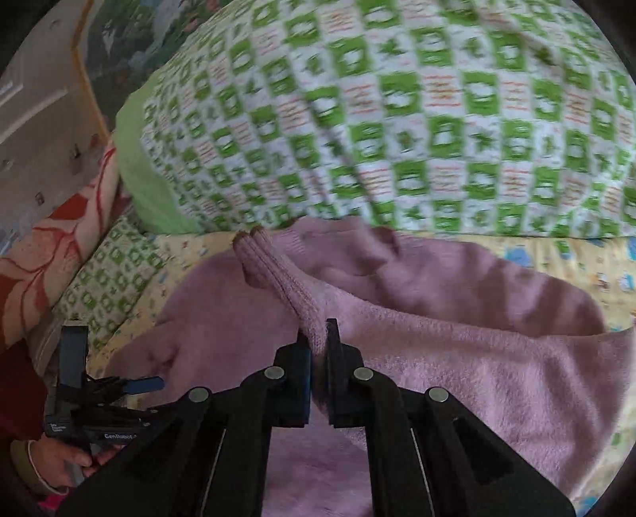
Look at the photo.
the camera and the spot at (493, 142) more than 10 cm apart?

Yep.

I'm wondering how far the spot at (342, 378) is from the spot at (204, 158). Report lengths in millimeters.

It's about 365 mm.

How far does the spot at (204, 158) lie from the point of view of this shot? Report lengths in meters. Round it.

The camera is 0.32 m from the spot at (204, 158).

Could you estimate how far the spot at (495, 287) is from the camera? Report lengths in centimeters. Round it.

The spot at (495, 287) sits about 19 cm away.

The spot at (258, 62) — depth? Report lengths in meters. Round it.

Roughly 0.20 m.

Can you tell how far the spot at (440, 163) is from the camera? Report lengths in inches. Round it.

The spot at (440, 163) sits about 8 in away.

